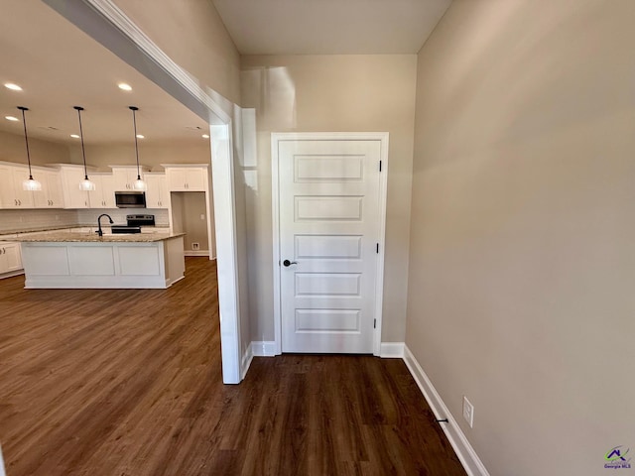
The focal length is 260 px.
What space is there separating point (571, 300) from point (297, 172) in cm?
204

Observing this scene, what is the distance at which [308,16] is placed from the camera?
185cm

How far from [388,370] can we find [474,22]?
2683 millimetres

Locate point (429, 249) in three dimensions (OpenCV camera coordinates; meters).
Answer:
(0.90, 0.09, 2.11)

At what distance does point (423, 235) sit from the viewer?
2.21 m

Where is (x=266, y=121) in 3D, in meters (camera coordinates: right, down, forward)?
(-0.46, -1.06, 2.37)

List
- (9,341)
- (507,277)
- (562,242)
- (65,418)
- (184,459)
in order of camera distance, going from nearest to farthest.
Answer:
(562,242)
(507,277)
(184,459)
(65,418)
(9,341)

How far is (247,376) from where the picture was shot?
7.78ft

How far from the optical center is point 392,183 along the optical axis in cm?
244

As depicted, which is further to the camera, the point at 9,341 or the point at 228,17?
the point at 9,341

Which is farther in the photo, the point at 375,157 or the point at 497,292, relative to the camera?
the point at 375,157

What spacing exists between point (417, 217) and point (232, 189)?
160 cm

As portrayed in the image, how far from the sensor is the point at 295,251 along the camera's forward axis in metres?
2.55

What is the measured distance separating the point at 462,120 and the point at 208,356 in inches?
118

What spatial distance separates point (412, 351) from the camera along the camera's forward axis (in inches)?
96.5

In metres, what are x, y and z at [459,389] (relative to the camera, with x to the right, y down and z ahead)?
(0.90, 0.96, 1.65)

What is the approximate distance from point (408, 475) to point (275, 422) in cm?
91

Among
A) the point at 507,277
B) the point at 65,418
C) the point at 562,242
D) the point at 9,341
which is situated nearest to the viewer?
the point at 562,242

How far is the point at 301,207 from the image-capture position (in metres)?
2.49

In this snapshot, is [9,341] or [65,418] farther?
[9,341]

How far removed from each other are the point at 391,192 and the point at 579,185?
1.59 meters

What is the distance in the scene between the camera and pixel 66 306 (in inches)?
156

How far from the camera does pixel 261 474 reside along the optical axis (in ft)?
4.98
